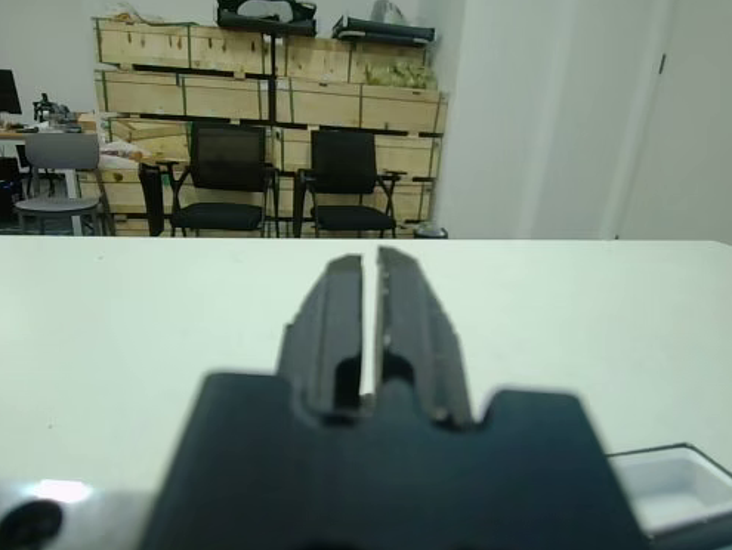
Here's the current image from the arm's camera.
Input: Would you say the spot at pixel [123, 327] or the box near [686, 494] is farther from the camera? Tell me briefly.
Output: The spot at pixel [123, 327], by depth.
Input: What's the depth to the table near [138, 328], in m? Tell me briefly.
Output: Roughly 0.36 m.
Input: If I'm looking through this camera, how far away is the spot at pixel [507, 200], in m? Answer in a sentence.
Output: The camera is 3.02 m from the spot at pixel [507, 200].
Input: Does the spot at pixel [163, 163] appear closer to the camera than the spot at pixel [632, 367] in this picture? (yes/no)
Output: no
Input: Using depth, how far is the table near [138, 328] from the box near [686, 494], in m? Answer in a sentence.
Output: The distance is about 0.39 m.
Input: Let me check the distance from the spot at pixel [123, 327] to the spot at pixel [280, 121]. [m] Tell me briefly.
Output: About 2.61 m, straight-line.
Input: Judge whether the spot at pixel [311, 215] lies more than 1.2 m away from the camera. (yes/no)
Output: yes
